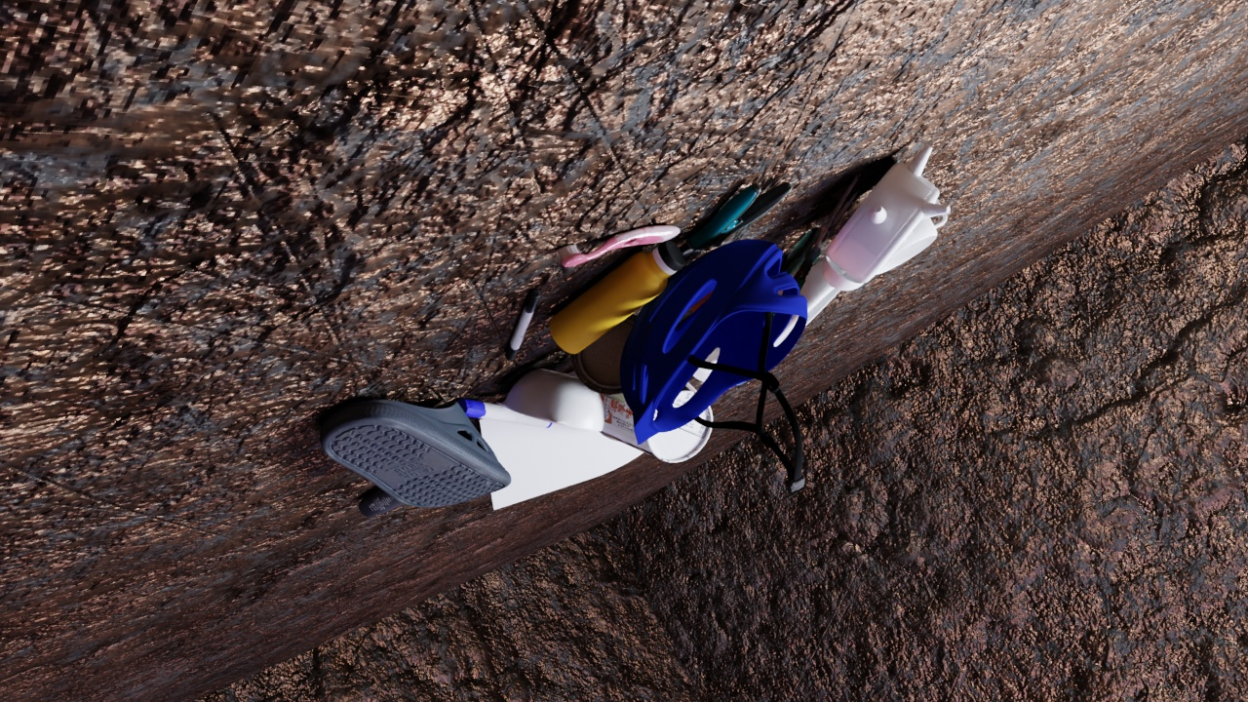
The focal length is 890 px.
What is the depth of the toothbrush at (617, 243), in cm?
75.2
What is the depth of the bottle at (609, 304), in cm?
83.0
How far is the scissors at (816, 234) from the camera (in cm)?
100.3
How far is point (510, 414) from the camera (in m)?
1.013
